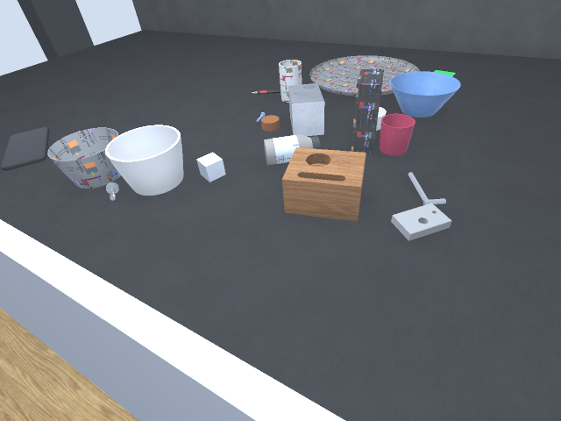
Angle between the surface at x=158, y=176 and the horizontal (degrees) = 78
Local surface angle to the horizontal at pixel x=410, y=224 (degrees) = 1
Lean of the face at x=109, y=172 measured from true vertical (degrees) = 12
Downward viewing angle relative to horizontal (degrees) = 41
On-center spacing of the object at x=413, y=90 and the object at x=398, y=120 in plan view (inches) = 7
